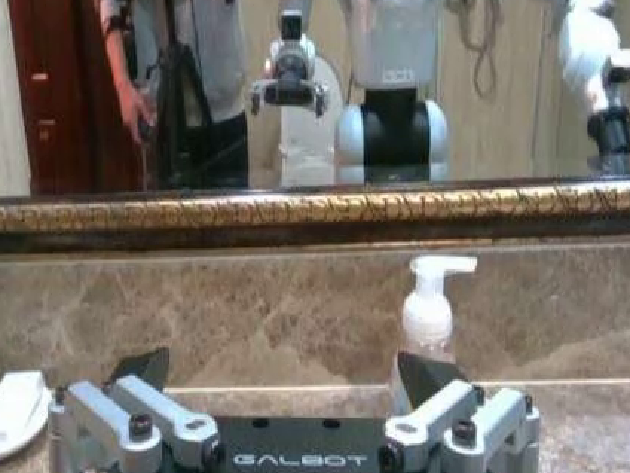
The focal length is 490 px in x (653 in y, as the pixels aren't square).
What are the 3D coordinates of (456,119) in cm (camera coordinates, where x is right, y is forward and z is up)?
(75.6, 266.9, 47.6)

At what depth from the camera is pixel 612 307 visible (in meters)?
0.554

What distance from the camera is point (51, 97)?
1664 millimetres

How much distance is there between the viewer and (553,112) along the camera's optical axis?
2.808 meters

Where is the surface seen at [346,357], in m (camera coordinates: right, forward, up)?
(0.034, 0.551, -0.101)

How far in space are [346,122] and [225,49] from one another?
0.533 metres

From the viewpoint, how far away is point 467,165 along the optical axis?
287.8 cm

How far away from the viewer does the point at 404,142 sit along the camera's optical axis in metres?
1.118

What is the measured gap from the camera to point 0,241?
0.501m

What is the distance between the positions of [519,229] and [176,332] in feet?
1.246

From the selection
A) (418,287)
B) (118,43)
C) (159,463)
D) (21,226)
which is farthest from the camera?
(118,43)

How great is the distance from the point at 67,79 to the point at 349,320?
1549 mm

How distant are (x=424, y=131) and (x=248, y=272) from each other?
0.715 meters

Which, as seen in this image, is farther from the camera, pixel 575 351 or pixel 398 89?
pixel 398 89

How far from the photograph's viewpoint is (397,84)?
110.0cm

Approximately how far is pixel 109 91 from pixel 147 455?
182.7 cm

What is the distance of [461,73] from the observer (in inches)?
108.01

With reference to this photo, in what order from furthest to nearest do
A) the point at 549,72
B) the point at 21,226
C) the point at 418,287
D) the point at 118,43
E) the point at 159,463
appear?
the point at 549,72 > the point at 118,43 > the point at 21,226 > the point at 418,287 > the point at 159,463

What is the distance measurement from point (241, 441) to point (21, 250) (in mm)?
487

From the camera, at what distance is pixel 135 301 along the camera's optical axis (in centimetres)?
52.6

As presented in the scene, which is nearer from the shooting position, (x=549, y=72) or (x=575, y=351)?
(x=575, y=351)

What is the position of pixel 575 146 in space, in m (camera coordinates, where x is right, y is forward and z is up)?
(1.330, 2.618, 0.352)
